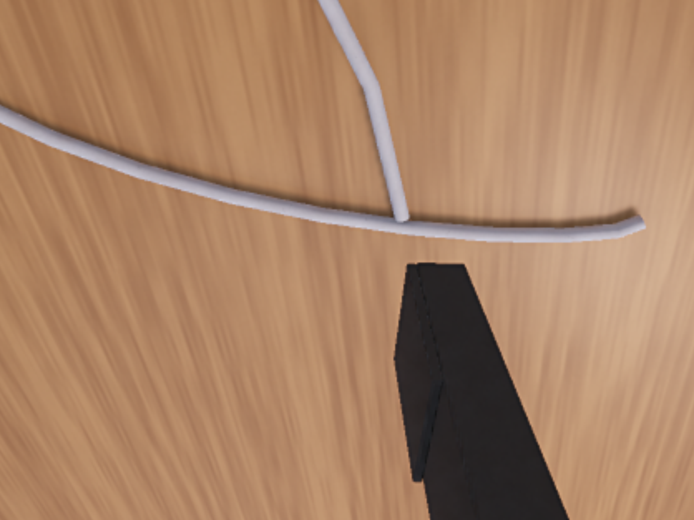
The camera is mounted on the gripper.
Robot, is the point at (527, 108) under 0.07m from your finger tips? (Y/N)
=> N.
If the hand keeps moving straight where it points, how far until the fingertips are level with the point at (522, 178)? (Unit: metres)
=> Roughly 0.070m.
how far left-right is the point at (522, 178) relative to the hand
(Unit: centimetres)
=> 7.3cm to the right.
